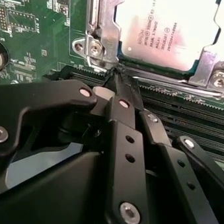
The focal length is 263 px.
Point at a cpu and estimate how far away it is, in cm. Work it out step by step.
Pixel: (173, 19)
Opposite edges: (117, 9), (216, 34)
Span in the image = sqrt((216 - 117)**2 + (34 - 9)**2) = 102 px
True span ~ 4.9 cm
Distance from the camera = focal length * true span / span in the image = 263 * 4.9 / 102 = 12.6 cm
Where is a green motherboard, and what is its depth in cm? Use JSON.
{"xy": [25, 5], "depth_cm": 15.8}
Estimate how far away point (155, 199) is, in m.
0.085
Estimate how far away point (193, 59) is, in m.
0.132
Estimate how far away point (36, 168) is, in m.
0.171
